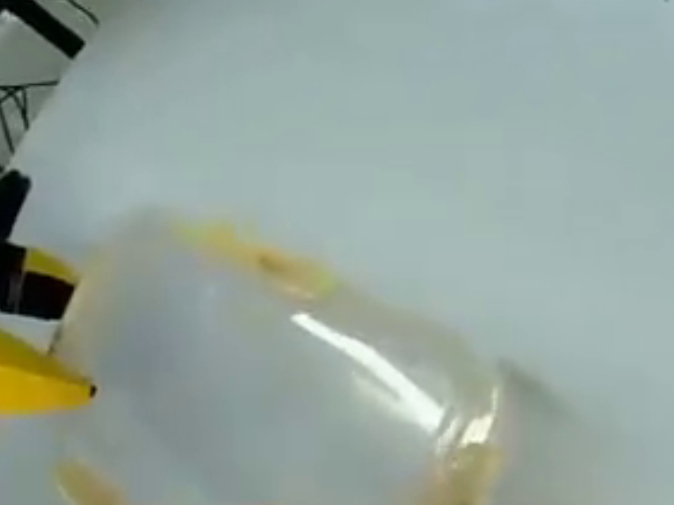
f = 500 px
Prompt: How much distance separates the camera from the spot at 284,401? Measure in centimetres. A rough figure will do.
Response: 19 centimetres

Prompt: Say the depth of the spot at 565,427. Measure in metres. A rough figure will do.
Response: 0.16 metres

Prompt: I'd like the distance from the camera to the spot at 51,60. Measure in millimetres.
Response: 2157 millimetres

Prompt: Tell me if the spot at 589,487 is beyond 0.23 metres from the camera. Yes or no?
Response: no

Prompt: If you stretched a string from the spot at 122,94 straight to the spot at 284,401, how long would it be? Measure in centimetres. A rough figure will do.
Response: 34 centimetres

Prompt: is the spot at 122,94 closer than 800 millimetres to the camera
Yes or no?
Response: yes

